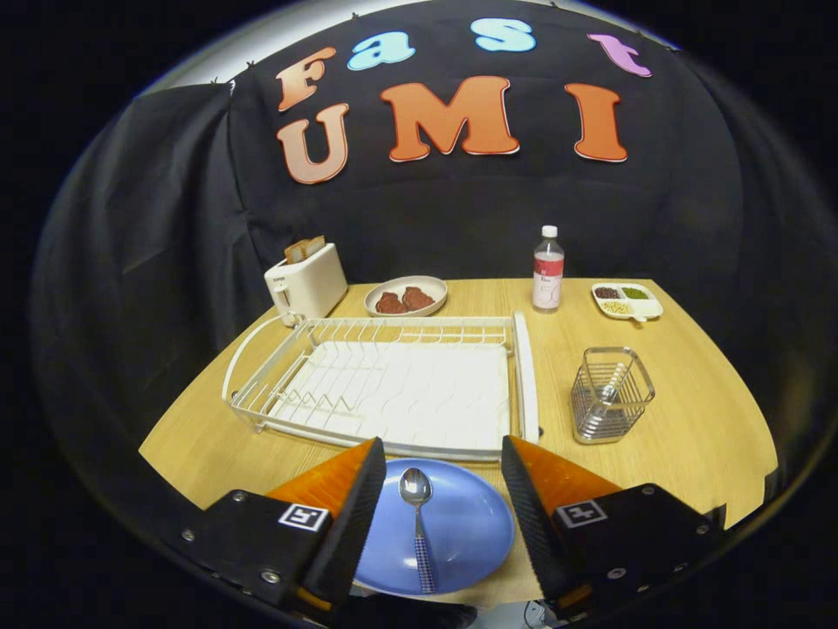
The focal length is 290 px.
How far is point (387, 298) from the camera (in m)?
0.656
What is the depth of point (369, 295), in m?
0.657
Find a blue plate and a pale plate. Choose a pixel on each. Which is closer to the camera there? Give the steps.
Blue plate: at (464, 514), depth ≈ 22.0 cm
Pale plate: at (426, 282), depth ≈ 69.8 cm
Comparison: 22.0 < 69.8
Closer: blue plate
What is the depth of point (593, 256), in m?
0.696
